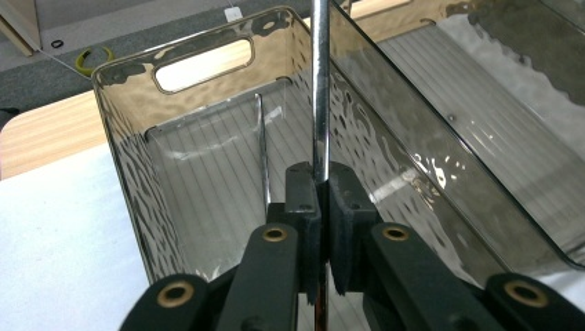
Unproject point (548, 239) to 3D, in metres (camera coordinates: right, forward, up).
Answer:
(0.128, 0.149, -0.037)

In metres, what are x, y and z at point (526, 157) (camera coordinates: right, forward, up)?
(0.202, 0.256, 0.007)

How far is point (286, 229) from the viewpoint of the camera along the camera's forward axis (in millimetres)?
73

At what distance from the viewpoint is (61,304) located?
0.202 m

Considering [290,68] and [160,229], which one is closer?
[160,229]

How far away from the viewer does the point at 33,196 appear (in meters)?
0.240

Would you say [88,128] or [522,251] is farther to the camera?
[88,128]

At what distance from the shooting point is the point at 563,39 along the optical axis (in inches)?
9.31

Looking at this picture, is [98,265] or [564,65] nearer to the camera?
[98,265]

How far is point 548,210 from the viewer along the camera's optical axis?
23.3 centimetres

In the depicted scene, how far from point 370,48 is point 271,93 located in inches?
4.13

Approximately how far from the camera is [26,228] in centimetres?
22.8

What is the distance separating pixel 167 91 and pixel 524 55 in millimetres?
316

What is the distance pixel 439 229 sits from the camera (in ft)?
0.575

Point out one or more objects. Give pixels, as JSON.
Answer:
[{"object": "thin metal chopstick", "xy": [318, 90]}]

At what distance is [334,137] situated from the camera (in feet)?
0.844

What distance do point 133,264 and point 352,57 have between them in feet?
0.766

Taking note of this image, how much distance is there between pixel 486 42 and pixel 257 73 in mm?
229
